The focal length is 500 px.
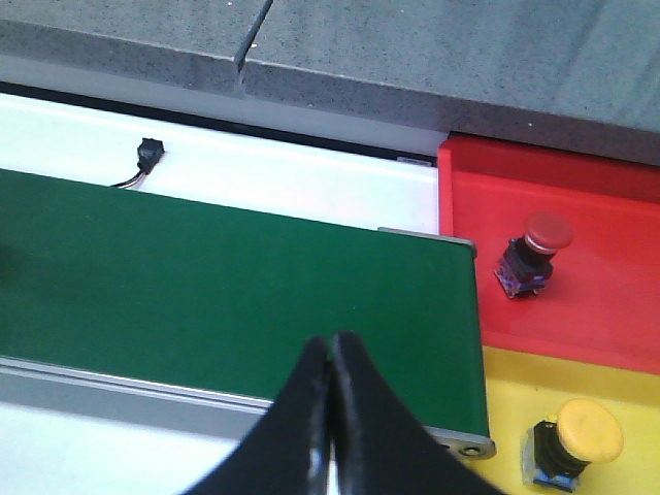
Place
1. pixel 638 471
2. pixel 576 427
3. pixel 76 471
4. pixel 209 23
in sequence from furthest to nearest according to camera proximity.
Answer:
pixel 209 23, pixel 638 471, pixel 76 471, pixel 576 427

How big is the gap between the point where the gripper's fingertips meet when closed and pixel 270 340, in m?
0.206

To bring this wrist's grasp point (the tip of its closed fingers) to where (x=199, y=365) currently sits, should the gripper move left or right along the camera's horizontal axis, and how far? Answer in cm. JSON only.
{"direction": "left", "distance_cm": 8.0}

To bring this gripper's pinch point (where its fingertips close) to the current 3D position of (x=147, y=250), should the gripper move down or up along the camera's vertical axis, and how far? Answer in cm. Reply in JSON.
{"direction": "up", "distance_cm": 2.3}

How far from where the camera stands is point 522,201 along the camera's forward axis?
519 millimetres

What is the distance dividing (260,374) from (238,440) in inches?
2.77

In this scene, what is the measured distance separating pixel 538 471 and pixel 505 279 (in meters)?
0.159

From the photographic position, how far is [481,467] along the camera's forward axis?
345 mm

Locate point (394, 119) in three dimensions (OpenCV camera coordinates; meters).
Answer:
(0.061, -0.117, 0.504)

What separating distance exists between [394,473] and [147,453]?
316mm

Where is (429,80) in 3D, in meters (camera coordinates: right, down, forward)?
(0.093, -0.150, 0.489)

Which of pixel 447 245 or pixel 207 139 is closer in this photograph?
pixel 447 245

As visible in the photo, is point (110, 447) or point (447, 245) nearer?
point (110, 447)

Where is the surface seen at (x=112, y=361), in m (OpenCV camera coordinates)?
(-0.129, 0.073, 0.298)

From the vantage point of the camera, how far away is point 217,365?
30.3 cm

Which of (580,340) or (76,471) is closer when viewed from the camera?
(76,471)

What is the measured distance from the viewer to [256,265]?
0.353 m

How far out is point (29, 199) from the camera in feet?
1.223

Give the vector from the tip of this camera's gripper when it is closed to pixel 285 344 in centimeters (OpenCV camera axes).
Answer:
(-3.1, 3.6, 19.8)

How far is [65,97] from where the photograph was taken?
0.561m

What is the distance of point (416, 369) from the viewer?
31.2 cm

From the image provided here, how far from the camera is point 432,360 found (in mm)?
317

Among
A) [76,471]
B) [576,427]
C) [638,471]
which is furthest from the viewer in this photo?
[638,471]

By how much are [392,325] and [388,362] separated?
0.088 feet

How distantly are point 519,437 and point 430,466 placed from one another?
33.5cm

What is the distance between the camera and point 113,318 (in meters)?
0.317

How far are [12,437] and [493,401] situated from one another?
0.327 m
